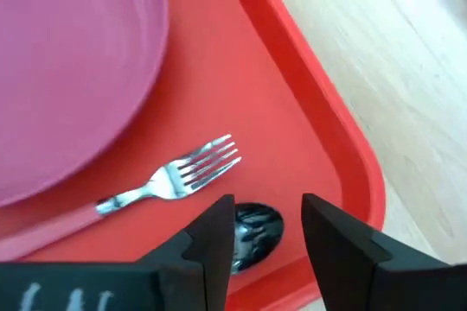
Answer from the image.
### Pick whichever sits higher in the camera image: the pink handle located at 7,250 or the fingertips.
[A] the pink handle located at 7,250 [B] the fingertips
B

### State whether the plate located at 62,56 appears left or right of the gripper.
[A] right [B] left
B

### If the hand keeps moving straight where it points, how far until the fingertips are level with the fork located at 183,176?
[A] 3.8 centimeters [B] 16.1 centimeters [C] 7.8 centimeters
C

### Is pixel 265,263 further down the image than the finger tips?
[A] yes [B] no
A

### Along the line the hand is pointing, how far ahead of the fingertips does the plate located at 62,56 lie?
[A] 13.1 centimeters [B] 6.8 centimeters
A

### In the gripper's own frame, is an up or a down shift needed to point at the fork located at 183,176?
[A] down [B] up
A

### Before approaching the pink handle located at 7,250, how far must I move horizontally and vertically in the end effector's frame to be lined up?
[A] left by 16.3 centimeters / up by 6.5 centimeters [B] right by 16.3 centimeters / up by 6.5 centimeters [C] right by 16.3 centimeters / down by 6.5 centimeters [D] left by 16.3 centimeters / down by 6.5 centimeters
D

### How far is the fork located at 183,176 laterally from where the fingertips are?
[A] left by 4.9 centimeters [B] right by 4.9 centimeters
A

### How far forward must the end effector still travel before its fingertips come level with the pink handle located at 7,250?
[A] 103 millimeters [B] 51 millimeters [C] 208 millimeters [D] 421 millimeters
B

